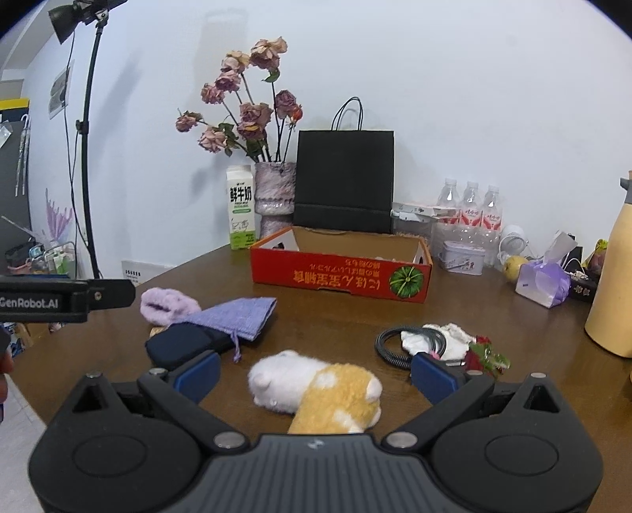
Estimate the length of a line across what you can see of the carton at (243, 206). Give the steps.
Actual size ≈ 7.0 cm
Endpoints: (228, 207), (254, 206)
Size in the image = √((254 − 228)² + (207 − 206)²) = 26 px
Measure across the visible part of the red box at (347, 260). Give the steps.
Actual size ≈ 32.2 cm
Endpoints: (250, 249), (430, 271)
Size in the image = √((430 − 250)² + (271 − 249)²) = 181 px
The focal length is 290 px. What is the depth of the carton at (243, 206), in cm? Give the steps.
Distance from the camera = focal length × actual size / size in the image = 290 × 7.0 / 26 = 78.1 cm
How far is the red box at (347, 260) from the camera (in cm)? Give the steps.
Distance from the camera = focal length × actual size / size in the image = 290 × 32.2 / 181 = 51.6 cm
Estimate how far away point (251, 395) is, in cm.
27.5
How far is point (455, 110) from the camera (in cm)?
63.3
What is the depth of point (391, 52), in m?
0.619
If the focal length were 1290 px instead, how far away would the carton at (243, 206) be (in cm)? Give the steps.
Distance from the camera = focal length × actual size / size in the image = 1290 × 7.0 / 26 = 347.3 cm
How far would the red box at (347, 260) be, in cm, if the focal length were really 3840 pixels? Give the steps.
Distance from the camera = focal length × actual size / size in the image = 3840 × 32.2 / 181 = 683.1 cm
